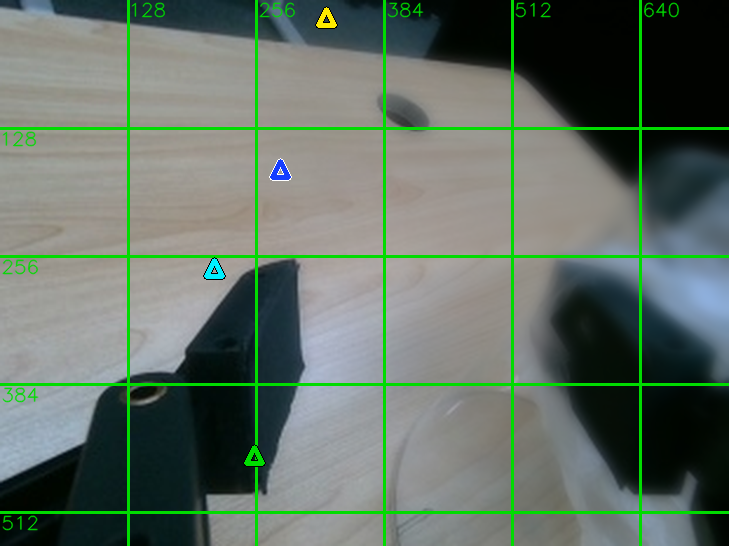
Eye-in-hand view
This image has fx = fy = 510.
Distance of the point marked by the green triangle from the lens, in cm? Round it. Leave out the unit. 8
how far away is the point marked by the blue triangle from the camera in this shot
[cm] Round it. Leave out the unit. 32
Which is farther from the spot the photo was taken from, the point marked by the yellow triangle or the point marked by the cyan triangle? point marked by the yellow triangle
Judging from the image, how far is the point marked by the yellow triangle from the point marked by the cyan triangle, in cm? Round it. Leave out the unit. 205
